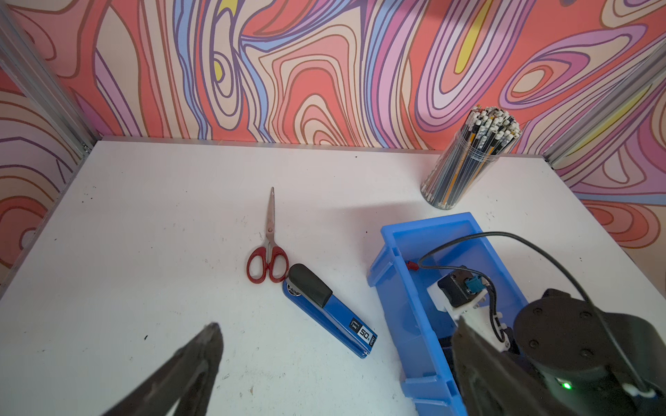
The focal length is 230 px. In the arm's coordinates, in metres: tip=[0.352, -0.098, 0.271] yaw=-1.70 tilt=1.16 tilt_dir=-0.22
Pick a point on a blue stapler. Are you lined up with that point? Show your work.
Blue stapler: pixel (308, 292)
Where the gripper would land if lowered vertically: (292, 383)
Gap right in the image: about 0.007 m
Gap up in the image: about 0.088 m
Image right, in the arm's axes = (cos(yaw), sin(yaw)) = (cos(-1.70), sin(-1.70)) = (-0.129, -0.992)
Image up, in the arm's axes = (-sin(yaw), cos(yaw)) = (0.992, -0.129)
Move = gap right * image right + gap up * image up = 0.007 * (-0.129, -0.992) + 0.088 * (0.992, -0.129) = (0.086, -0.018) m
Goal = tip + move = (0.352, -0.098) + (0.086, -0.018) = (0.438, -0.116) m
Distance to move = sqrt(0.086^2 + (-0.018)^2) = 0.088 m
Lined up (within 0.02 m)? 0.088 >= 0.02, so no
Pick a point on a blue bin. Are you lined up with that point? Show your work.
Blue bin: pixel (417, 324)
Where the gripper would land if lowered vertically: (292, 383)
Gap right in the image: about 0.126 m
Gap up in the image: about 0.047 m
Image right, in the arm's axes = (cos(yaw), sin(yaw)) = (cos(-1.70), sin(-1.70)) = (-0.129, -0.992)
Image up, in the arm's axes = (-sin(yaw), cos(yaw)) = (0.992, -0.129)
Move = gap right * image right + gap up * image up = 0.126 * (-0.129, -0.992) + 0.047 * (0.992, -0.129) = (0.030, -0.131) m
Goal = tip + move = (0.352, -0.098) + (0.030, -0.131) = (0.382, -0.229) m
Distance to move = sqrt(0.030^2 + (-0.131)^2) = 0.134 m
Lined up (within 0.02 m)? 0.134 >= 0.02, so no
